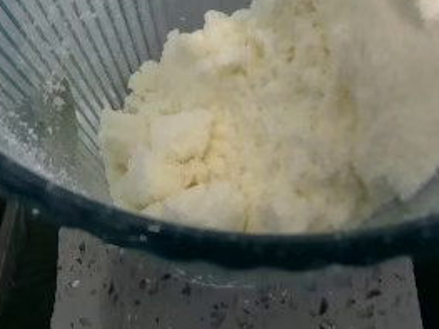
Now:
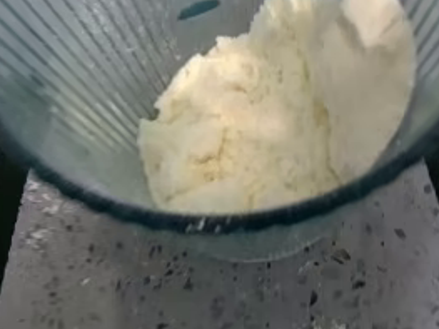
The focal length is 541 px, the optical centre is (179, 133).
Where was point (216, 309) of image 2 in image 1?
[216, 317]
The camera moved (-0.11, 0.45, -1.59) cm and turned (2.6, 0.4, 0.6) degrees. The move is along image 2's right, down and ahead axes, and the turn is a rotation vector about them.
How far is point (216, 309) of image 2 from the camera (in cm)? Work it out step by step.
In image 1: (216, 317)
Lens distortion: small
Without the rotation = (216, 317) rotated by (-2.6, -0.4, -0.6) degrees = (215, 344)
Shift in y = 344 − 309 = 35 px
Pixels from centre = 344 − 133 = 211 px
Depth = (focal length × move down − pixels from centre × move ahead) / shift = (541 × 0.45 − 211 × (-1.59)) / 35 = (243.45 − (-335.49)) / 35 = 578.94 / 35 = 16.5 cm
